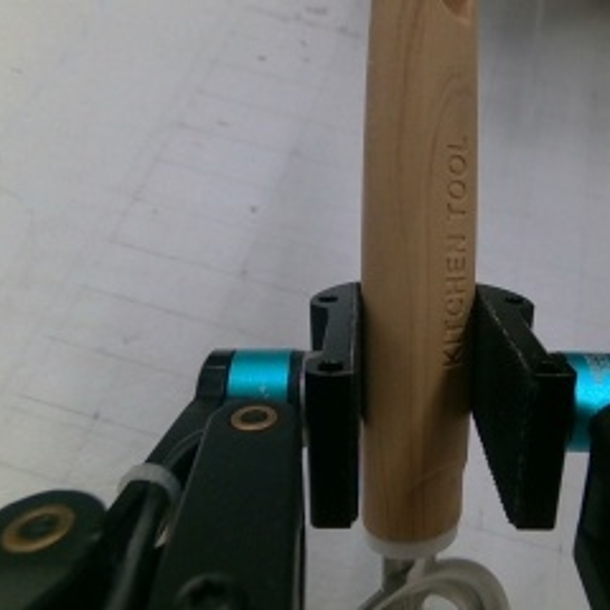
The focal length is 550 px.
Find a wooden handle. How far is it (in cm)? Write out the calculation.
Pixel: (420, 67)
Edge pixels: (362, 278), (473, 280)
Apparent size = sqrt((473 - 362)^2 + (280 - 278)^2) = 111 px
Physical size: about 1.9 cm
Depth = focal length * physical size / apparent size = 550 * 1.9 / 111 = 9.4 cm
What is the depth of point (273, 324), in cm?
18.3
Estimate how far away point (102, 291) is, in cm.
18.3
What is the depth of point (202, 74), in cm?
23.7
